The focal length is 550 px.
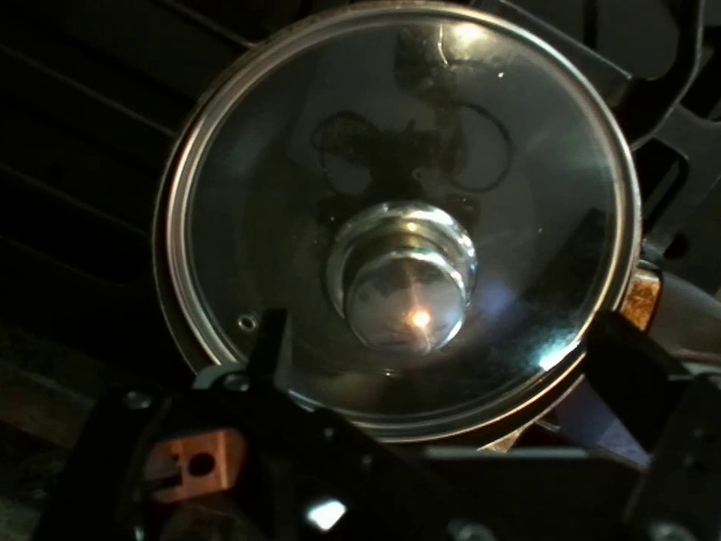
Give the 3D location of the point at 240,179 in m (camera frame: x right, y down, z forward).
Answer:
(-0.047, -0.036, 0.215)

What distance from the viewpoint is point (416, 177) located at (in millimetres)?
215

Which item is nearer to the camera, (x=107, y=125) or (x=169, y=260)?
(x=169, y=260)

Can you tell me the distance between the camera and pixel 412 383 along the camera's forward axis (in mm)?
237

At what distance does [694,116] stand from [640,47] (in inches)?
2.53

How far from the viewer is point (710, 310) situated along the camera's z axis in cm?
23.9

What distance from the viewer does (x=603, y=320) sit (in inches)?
6.06

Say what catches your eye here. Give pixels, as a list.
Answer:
- pan [162,279]

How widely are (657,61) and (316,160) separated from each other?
0.218 m

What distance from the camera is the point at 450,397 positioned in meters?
0.236

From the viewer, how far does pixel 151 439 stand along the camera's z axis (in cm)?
9.5

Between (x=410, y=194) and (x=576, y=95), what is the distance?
0.068 meters

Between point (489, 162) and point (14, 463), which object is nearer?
point (489, 162)

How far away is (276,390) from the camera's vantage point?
112 mm

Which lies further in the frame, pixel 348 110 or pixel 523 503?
pixel 348 110

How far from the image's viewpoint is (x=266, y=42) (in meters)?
0.196

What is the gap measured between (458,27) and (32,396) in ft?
1.040

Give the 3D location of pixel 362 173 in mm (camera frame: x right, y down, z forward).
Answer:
(1, -37, 214)
